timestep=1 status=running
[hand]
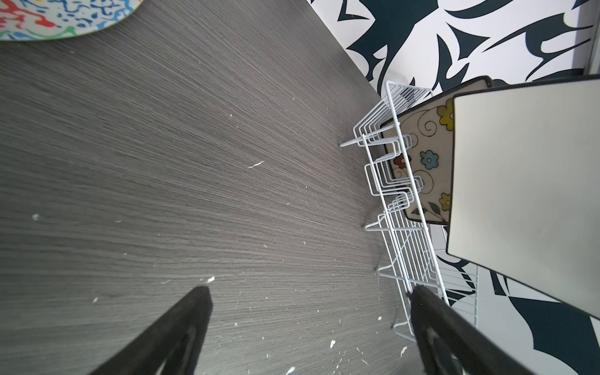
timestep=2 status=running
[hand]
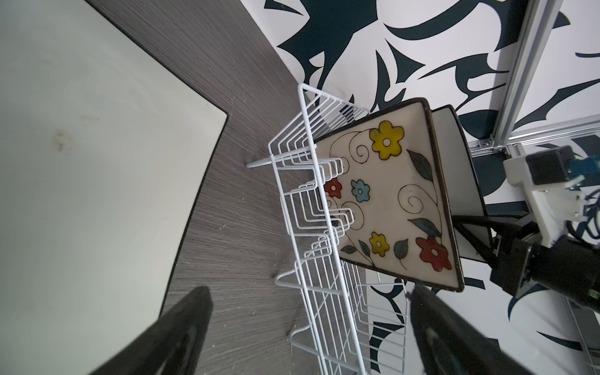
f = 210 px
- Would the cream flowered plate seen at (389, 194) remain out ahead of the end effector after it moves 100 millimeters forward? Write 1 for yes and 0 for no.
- 1
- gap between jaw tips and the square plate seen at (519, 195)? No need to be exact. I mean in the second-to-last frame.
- 303 millimeters
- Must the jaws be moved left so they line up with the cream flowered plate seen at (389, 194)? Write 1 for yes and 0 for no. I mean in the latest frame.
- 0
